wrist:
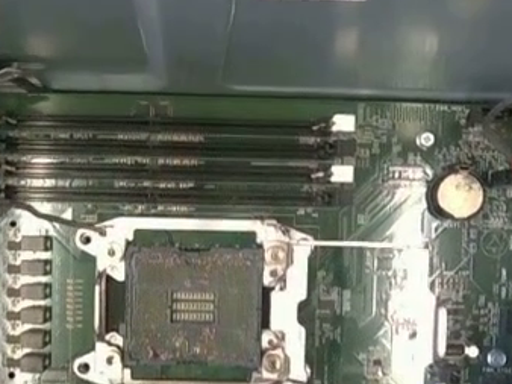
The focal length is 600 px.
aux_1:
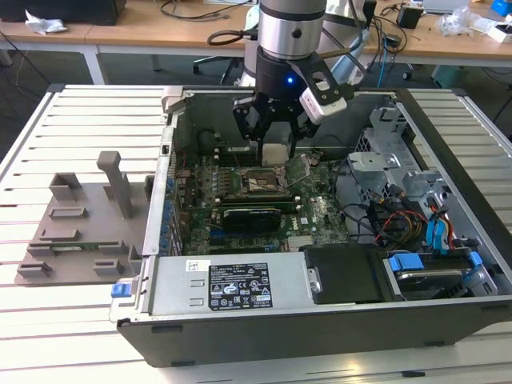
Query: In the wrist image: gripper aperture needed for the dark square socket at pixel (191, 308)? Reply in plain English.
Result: About 0.058 metres across.
